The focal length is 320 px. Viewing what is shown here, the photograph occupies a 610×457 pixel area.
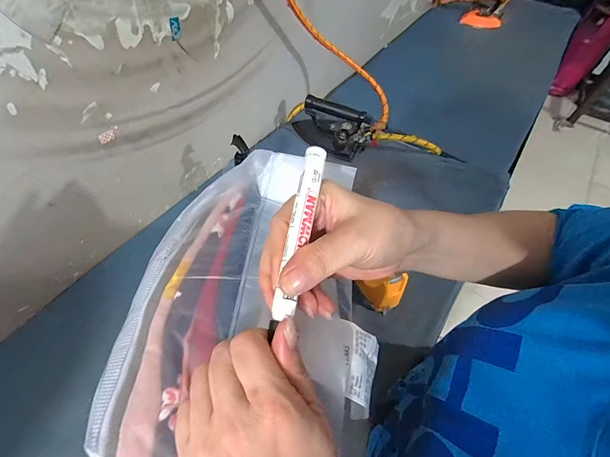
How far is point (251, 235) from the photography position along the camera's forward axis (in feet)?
0.947

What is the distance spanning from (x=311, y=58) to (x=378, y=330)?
830 mm

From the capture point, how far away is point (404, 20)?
1.319m

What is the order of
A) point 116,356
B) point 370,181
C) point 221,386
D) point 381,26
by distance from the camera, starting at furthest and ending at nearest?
point 381,26
point 370,181
point 116,356
point 221,386

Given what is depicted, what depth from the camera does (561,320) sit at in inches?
8.80

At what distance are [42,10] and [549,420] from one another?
1.893 feet

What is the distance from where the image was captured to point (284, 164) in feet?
1.022

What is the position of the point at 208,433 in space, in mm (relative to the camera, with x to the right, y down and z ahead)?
(-50, 105, 166)

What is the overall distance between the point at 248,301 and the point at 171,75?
463 millimetres

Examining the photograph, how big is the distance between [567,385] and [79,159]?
1.966 ft

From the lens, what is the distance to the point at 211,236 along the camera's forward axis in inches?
11.16

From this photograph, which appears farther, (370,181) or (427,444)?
(370,181)

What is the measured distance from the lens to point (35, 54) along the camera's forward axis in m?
0.358

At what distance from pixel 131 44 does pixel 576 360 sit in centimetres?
58.5

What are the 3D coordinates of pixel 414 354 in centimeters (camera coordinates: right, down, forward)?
(18.8, 21.9, 58.0)

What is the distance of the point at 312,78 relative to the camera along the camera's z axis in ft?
3.608

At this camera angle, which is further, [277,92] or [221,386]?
[277,92]

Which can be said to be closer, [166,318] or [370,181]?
[166,318]

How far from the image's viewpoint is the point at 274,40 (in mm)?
702

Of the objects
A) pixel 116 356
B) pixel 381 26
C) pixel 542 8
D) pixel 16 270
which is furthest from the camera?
pixel 542 8

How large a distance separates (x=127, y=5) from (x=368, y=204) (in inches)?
17.05

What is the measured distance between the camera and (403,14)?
4.318ft

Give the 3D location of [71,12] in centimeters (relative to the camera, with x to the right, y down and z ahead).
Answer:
(-27.6, -25.5, 36.4)
